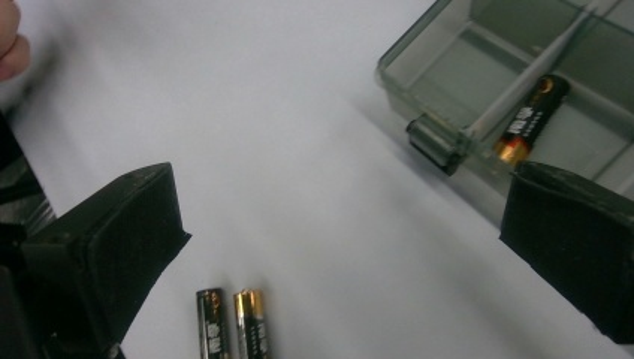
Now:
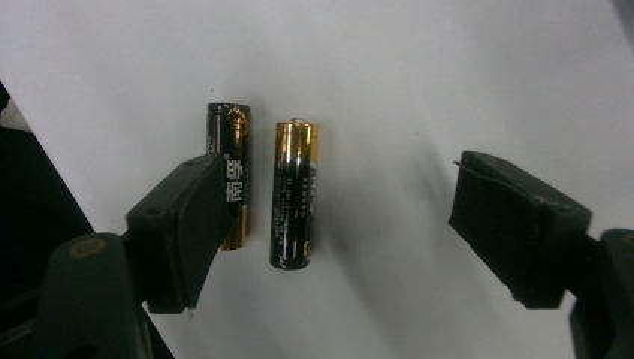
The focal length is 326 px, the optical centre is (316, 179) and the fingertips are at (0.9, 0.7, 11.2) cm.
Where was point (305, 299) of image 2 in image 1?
out of view
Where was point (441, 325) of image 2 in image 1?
out of view
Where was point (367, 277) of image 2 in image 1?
out of view
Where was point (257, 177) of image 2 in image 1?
[231, 333]
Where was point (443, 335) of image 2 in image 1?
out of view
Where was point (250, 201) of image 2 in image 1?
[229, 350]
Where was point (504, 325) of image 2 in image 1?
out of view
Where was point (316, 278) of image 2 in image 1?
out of view
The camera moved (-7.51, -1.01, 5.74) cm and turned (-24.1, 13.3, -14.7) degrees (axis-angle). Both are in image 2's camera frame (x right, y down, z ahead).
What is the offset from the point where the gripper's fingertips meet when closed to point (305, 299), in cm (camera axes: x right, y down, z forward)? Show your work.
In image 1: out of view, so can't triangulate
Depth by eye ≈ 12.4 cm
Right of the camera = (x - centre x) × depth / focal length = (305 - 316) × 12.4 / 326 = -0.4 cm
Down from the camera = (y - centre y) × depth / focal length = (299 - 179) × 12.4 / 326 = 4.6 cm
From the fingertips = (right, down, depth) - fingertips = (-0.4, 4.6, 12.4) - (0.9, 0.7, 11.2) = (-1.3, 3.9, 1.2) cm
If I closed now, would that point be between the fingertips? no
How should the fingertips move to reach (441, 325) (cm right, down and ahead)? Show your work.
In image 1: out of view, so can't triangulate
Depth by eye ≈ 12.2 cm
Right of the camera = (x - centre x) × depth / focal length = (441 - 316) × 12.2 / 326 = 4.7 cm
Down from the camera = (y - centre y) × depth / focal length = (325 - 179) × 12.2 / 326 = 5.5 cm
From the fingertips = (right, down, depth) - fingertips = (4.7, 5.5, 12.2) - (0.9, 0.7, 11.2) = (3.8, 4.8, 1.0) cm
If I closed now, would that point be between the fingertips? no
